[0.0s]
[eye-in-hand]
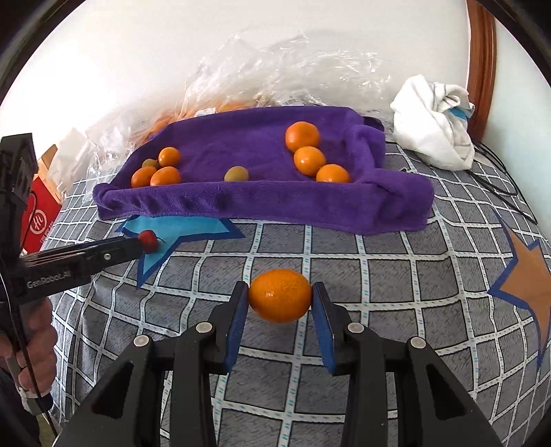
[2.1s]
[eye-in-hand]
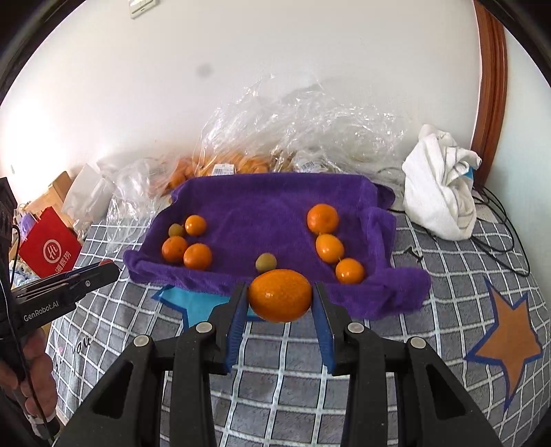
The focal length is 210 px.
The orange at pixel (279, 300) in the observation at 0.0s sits 10.5 cm from the camera.
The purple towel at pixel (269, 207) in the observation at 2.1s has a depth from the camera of 34.2 cm.
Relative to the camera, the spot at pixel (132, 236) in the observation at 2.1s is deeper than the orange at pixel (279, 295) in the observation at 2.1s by 23.8 cm.
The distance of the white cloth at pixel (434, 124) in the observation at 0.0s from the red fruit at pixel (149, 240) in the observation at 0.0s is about 34.7 cm.
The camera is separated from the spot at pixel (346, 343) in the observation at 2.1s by 7.1 cm.
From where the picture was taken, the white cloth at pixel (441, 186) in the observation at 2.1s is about 23.1 cm away.
